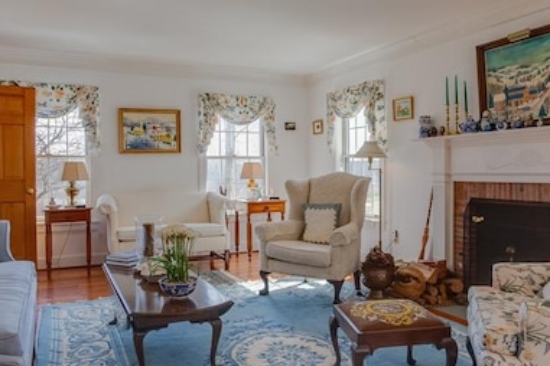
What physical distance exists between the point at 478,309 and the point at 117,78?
16.2ft

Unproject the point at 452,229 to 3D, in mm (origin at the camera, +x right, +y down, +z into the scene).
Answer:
(1623, 428, 4432)

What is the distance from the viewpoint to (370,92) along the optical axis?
5447 mm

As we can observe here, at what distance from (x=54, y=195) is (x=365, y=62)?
390 cm

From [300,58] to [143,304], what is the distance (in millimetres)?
3957

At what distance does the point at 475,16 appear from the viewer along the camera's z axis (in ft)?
13.5

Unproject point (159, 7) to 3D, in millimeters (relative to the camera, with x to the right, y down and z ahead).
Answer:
(-930, -1415, 3961)

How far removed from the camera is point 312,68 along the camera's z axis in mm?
6325

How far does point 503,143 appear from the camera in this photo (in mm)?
3919

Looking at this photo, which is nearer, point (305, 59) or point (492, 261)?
point (492, 261)

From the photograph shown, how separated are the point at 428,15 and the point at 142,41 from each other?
2.76 metres

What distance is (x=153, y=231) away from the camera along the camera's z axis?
3667 mm

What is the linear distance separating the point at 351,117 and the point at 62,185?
351cm

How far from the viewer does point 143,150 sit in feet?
19.5

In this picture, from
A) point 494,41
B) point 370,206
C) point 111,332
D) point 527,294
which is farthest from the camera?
point 370,206

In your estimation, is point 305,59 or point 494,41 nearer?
point 494,41

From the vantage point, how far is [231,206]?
6078 mm

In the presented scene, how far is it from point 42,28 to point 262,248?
2852 mm

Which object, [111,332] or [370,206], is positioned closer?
[111,332]

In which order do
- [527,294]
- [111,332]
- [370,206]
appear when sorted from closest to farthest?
[527,294] → [111,332] → [370,206]

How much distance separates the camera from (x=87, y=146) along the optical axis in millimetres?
5716

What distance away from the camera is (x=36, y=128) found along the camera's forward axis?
18.1 feet

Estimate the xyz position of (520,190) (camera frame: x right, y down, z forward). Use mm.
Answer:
(1928, 62, 3807)
